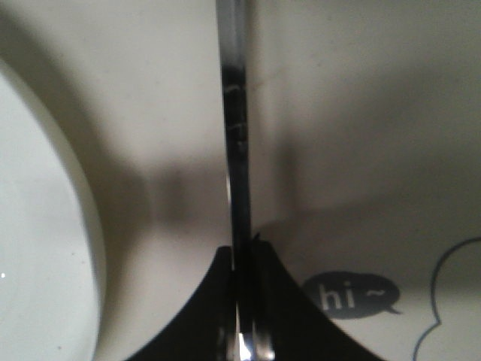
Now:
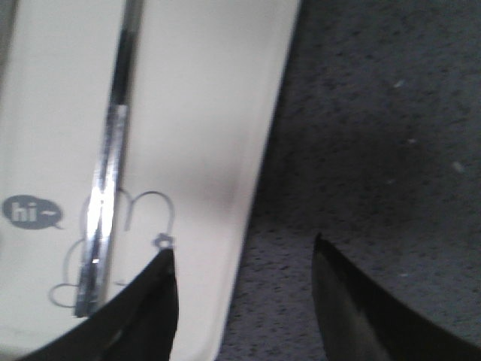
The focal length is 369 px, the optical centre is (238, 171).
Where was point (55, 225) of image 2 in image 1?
[390, 308]
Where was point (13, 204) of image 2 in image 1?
[320, 286]
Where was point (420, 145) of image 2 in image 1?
out of view
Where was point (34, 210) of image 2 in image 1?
[351, 291]
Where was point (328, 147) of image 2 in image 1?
out of view
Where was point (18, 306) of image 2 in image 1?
out of view
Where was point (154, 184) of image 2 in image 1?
out of view
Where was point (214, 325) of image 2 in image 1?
out of view
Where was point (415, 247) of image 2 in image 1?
out of view
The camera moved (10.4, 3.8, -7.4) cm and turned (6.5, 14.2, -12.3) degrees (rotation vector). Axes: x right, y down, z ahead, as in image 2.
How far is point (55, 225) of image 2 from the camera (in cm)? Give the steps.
Match in image 1: (390, 308)
Lens distortion: small
Without the rotation = (390, 308) rotated by (-6.5, -14.2, 12.3) degrees = (261, 368)
Disparity in x = 261 - 55 = 206 px
Pixels from centre = 261 - 238 = 23 px
Depth = (focal length × move right - pixels from centre × move ahead) / disparity = (369 × 10.4 - 23 × (-7.4)) / 206 = (3837.6 - (-170.2)) / 206 = 4007.8 / 206 = 19.5 cm
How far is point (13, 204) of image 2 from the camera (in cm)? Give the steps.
Match in image 1: (320, 286)
Lens distortion: small
Without the rotation = (320, 286) rotated by (-6.5, -14.2, 12.3) degrees = (198, 337)
Disparity in x = 198 - 13 = 185 px
Pixels from centre = 198 - 238 = -40 px
Depth = (focal length × move right - pixels from centre × move ahead) / disparity = (369 × 10.4 - (-40) × (-7.4)) / 185 = (3837.6 - 296) / 185 = 3541.6 / 185 = 19.1 cm
